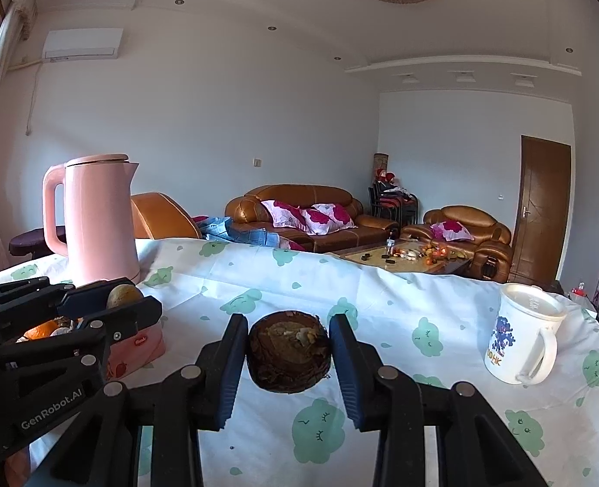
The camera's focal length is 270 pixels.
Input: distance from the spot at pixel [202, 269] to the spot at pixel [283, 69]?
A. 7.8ft
B. 11.0ft
C. 15.4ft
D. 21.7ft
Output: B.
Input: Please estimate how far the spot at pixel [343, 384] lies from the spot at pixel [160, 201].
A. 5.1ft
B. 9.9ft
Output: A.
Input: For my depth test, please say which of the spot at pixel [202, 269] and the spot at pixel [160, 201] is the farther object.
A. the spot at pixel [160, 201]
B. the spot at pixel [202, 269]
Output: A.
